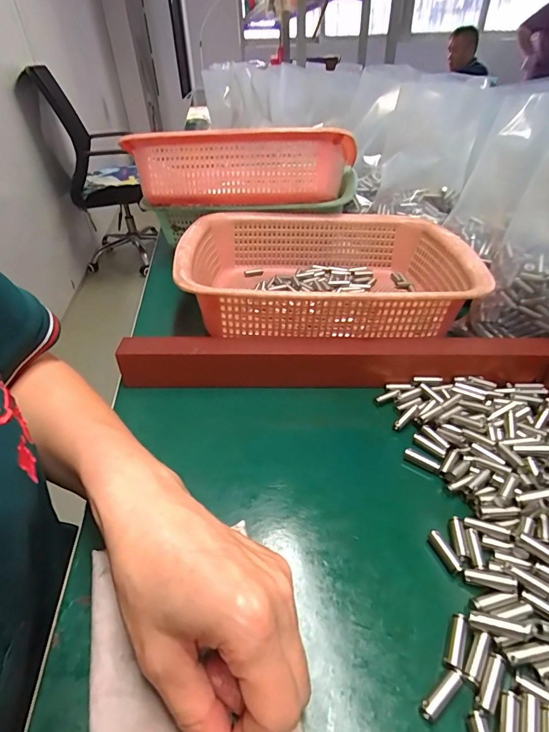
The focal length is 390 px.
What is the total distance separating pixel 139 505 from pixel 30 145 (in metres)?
2.14

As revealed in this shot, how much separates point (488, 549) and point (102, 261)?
9.347ft

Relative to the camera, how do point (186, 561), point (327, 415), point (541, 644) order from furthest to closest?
point (327, 415) → point (541, 644) → point (186, 561)

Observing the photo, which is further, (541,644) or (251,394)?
(251,394)

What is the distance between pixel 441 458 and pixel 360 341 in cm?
11.6

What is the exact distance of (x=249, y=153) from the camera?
45.9 cm

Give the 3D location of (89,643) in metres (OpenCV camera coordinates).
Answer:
(-0.092, 0.139, 0.197)

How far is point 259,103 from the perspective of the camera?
0.65 m

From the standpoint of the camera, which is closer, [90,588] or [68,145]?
[90,588]

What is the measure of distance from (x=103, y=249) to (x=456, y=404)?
2.72 meters

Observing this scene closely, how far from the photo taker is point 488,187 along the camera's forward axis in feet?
1.48

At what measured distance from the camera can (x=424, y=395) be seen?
1.096 ft

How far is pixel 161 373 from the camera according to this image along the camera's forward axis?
1.123 ft

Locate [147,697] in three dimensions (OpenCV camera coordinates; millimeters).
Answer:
(-56, 147, 174)

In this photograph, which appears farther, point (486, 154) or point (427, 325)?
point (486, 154)

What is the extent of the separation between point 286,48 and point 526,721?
1.90 m

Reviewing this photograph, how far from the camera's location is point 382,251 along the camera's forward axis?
0.52m

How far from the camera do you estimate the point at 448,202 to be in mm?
498

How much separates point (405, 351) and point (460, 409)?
6.2cm

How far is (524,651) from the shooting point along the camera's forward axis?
18.9cm

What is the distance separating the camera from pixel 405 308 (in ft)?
1.16

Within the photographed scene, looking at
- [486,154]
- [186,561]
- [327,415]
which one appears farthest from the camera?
[486,154]

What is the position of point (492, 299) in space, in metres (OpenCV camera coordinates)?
(0.209, -0.064, 0.378)
